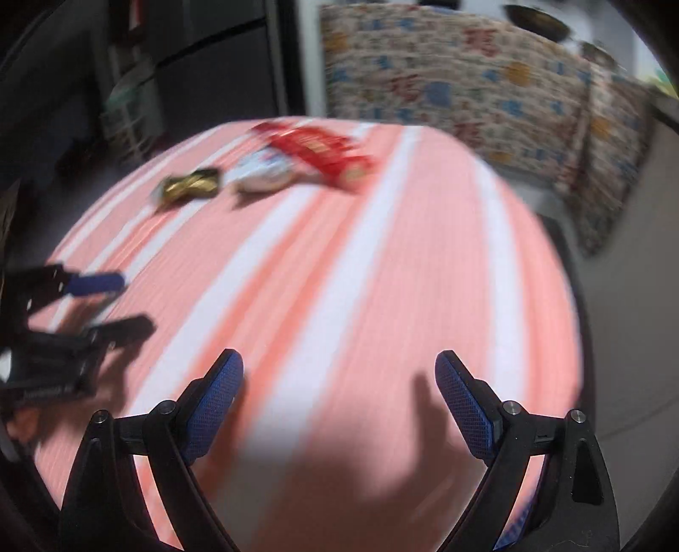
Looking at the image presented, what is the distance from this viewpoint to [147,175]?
343 millimetres

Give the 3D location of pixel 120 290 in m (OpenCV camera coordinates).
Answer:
(-0.195, 0.009, 0.176)

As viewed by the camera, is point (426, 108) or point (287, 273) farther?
point (426, 108)

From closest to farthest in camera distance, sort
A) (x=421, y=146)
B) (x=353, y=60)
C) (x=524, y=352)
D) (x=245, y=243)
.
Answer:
(x=524, y=352) < (x=245, y=243) < (x=421, y=146) < (x=353, y=60)

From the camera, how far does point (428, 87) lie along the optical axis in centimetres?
66.8

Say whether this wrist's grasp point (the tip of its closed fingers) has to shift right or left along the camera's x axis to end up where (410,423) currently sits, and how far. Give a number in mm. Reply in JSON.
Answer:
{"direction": "right", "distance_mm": 36}

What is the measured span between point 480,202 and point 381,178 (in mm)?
108

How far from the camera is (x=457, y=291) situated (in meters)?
0.16

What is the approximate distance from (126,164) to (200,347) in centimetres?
225.6

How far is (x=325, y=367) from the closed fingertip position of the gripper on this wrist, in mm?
16

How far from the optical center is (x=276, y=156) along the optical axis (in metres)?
0.23

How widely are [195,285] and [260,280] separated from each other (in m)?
0.05

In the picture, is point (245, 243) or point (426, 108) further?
point (426, 108)

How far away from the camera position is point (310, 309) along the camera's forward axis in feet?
0.53

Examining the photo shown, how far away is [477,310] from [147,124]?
2.35m

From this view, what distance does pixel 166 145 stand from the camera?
4.468ft

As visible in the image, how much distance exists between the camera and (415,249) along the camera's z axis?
0.19m

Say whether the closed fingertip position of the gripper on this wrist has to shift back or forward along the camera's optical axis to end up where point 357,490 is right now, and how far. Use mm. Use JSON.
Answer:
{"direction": "back", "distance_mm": 35}

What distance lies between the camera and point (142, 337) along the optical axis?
0.15 meters

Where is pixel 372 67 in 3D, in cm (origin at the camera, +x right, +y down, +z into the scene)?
(12.4, -74.5, 68.5)

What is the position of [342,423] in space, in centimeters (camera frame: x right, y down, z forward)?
(0.3, 7.2, 11.7)

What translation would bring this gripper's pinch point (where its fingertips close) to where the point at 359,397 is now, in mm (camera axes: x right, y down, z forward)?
(10, 24, -4)

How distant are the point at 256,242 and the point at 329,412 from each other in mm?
143

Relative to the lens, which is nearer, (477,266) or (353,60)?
(477,266)

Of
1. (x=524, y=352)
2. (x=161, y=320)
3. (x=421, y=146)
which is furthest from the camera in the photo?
(x=421, y=146)

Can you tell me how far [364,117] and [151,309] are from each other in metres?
0.98

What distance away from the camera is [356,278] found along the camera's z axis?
0.578 feet
